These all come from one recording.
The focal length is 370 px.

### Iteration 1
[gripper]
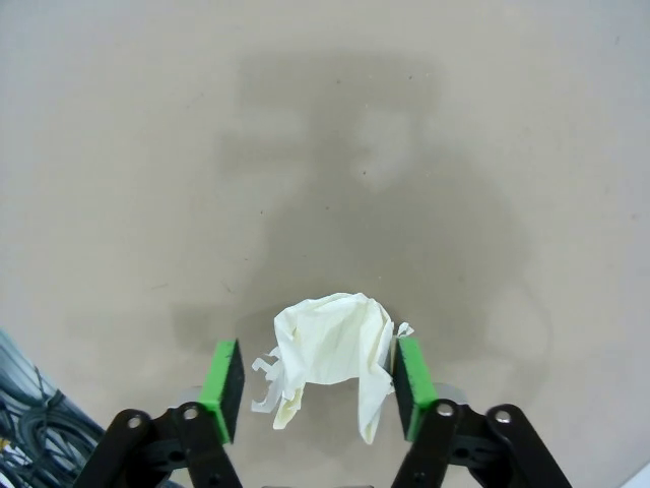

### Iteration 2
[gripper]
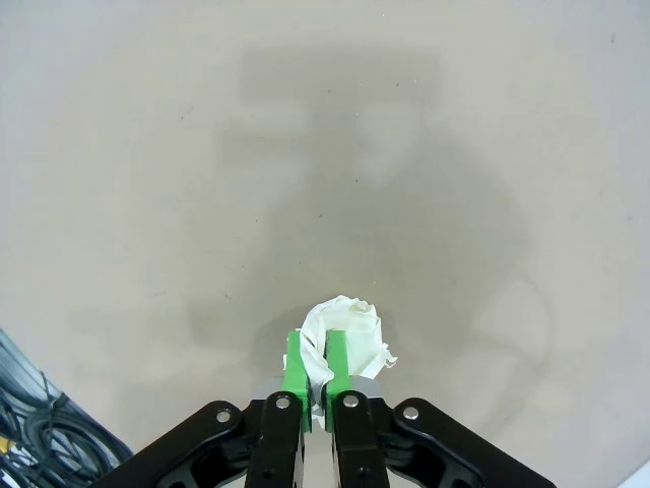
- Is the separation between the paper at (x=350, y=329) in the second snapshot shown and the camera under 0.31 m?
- yes
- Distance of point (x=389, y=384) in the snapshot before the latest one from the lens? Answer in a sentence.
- As far as I can tell, point (x=389, y=384) in the snapshot before the latest one is 0.13 m from the camera.
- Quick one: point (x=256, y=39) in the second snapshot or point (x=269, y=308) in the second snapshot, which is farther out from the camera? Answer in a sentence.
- Of point (x=269, y=308) in the second snapshot and point (x=256, y=39) in the second snapshot, the one sitting further away is point (x=269, y=308) in the second snapshot.
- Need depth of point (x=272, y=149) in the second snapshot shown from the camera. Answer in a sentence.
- The camera is separated from point (x=272, y=149) in the second snapshot shown by 0.14 m.
